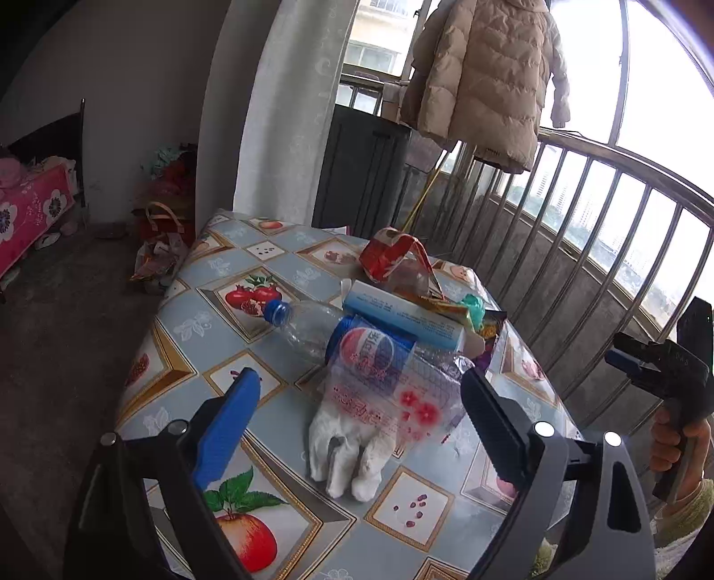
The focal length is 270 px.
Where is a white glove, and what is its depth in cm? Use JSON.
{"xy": [352, 450], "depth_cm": 21.8}
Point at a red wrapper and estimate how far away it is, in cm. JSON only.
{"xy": [393, 258], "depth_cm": 42.2}
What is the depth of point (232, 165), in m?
0.739
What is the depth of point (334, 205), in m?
1.112
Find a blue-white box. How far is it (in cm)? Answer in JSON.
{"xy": [401, 316], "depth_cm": 28.7}
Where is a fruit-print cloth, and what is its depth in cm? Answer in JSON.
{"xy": [214, 348], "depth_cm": 28.6}
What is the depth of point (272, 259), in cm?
48.1
